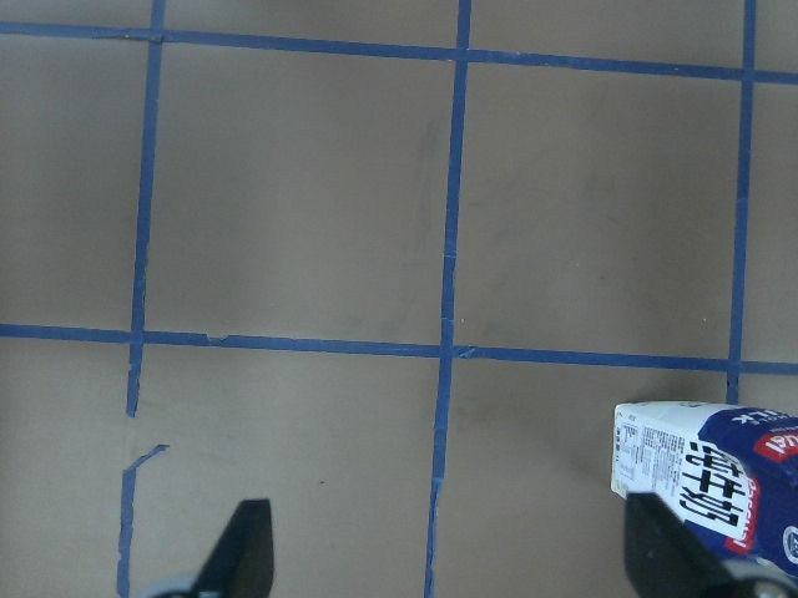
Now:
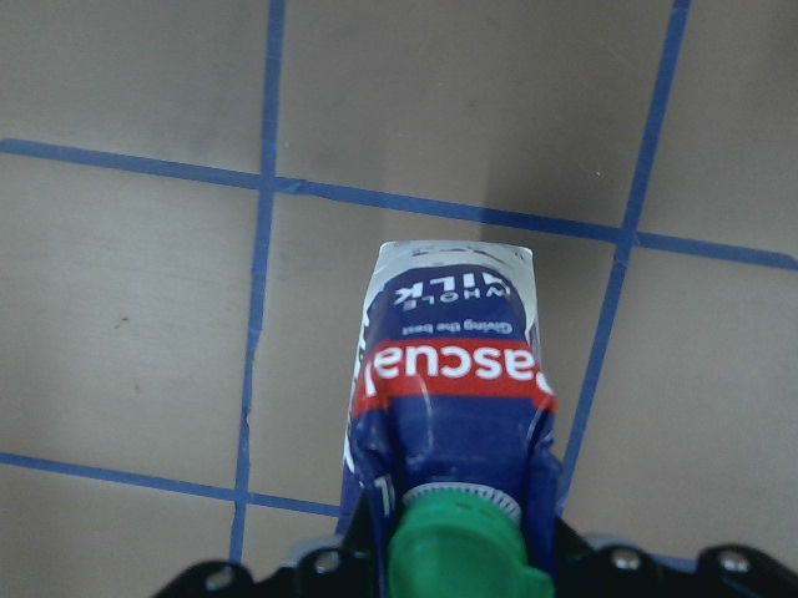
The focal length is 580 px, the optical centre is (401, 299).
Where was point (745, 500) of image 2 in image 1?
out of view
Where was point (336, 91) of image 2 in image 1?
[498, 276]
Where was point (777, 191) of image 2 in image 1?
out of view
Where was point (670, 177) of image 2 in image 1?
[758, 317]
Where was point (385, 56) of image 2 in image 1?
[534, 248]
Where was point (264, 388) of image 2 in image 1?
[449, 532]
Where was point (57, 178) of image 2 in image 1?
[270, 364]
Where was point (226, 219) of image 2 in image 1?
[413, 385]
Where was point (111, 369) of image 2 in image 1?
[308, 531]
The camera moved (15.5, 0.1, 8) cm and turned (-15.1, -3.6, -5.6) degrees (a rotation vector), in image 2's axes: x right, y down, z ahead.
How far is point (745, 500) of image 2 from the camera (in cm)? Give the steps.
In image 1: out of view, so can't triangulate
Depth by eye: about 42.5 cm
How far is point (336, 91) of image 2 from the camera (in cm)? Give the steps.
In image 1: (498, 276)
Lens distortion: small
Corrected for the turn = (498, 276) rotated by (15.1, 3.6, 5.6) degrees = (551, 129)
Shift in x = 551 - 336 = 215 px
Pixels from centre = 551 - 401 = 150 px
Depth = (focal length * move right - pixels from centre * move ahead) / shift = (580 * 15.5 - 150 * 8) / 215 = (8990 - 1200) / 215 = 7790 / 215 = 36.2 cm
